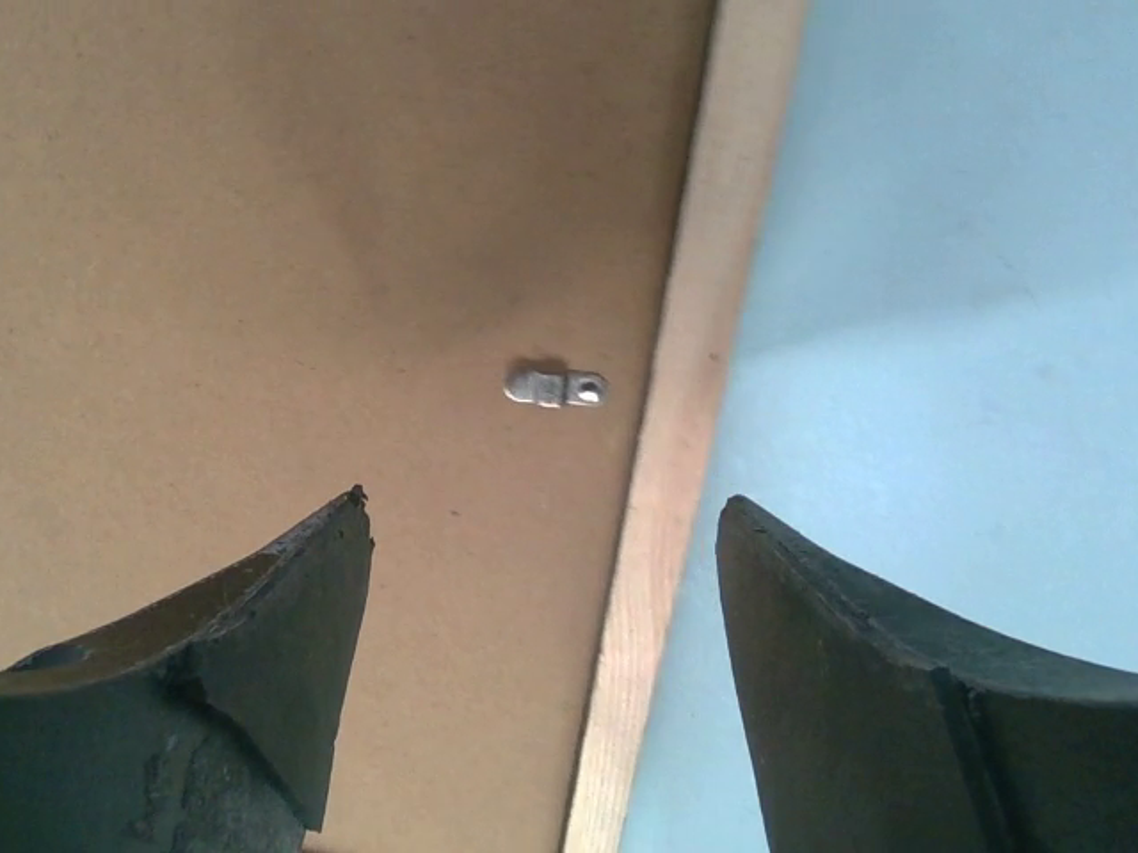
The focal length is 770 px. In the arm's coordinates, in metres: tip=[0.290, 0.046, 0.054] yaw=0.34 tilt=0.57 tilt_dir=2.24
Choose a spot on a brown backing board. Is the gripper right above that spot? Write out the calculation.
Brown backing board: at (201, 231)
Going straight down, the gripper lands at: (580, 431)
Offset right in the image ≈ -0.095 m
Offset up in the image ≈ 0.047 m
Image right, in the arm's axes = (cos(yaw), sin(yaw)) = (cos(0.34), sin(0.34)) = (0.943, 0.333)
Image up, in the arm's axes = (-sin(yaw), cos(yaw)) = (-0.333, 0.943)
Move = offset right × image right + offset up × image up = -0.095 × (0.943, 0.333) + 0.047 × (-0.333, 0.943) = (-0.105, 0.013) m
Target = tip + move = (0.290, 0.046) + (-0.105, 0.013) = (0.185, 0.059) m
Length of the move = √((-0.105)² + 0.013²) = 0.106 m
Lined up (within 0.02 m)? 0.106 ≥ 0.02, so no
